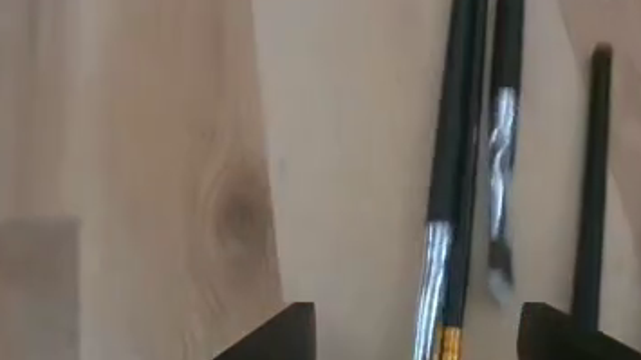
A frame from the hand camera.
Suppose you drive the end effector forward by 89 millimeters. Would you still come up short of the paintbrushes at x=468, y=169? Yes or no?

No.

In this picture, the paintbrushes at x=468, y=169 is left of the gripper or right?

right

